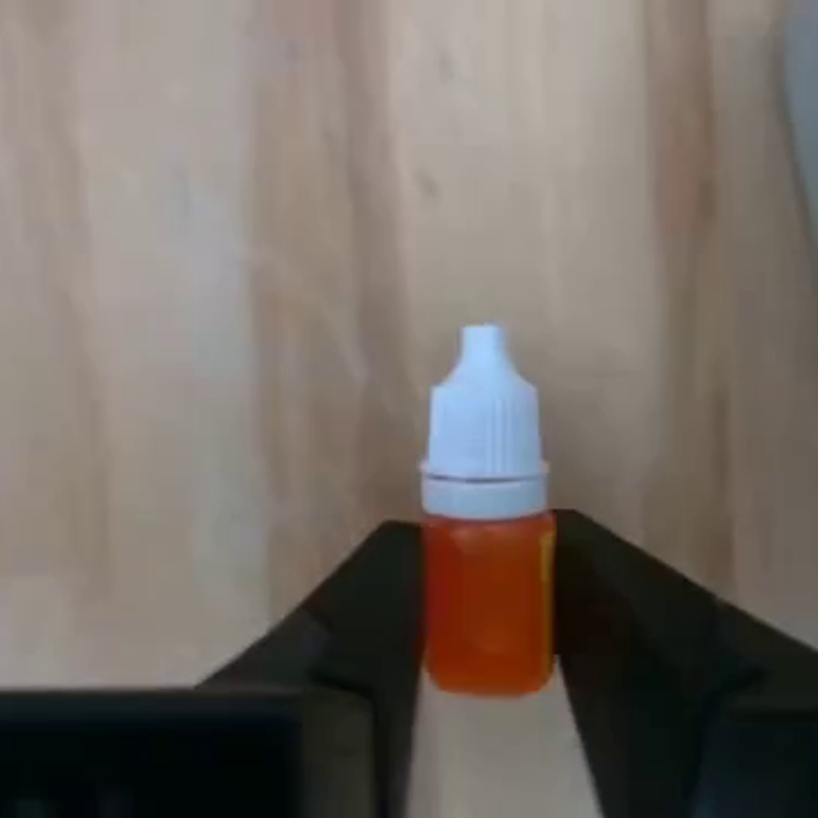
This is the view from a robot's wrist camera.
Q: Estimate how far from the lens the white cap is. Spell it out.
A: four inches
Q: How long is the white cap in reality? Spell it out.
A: one inch
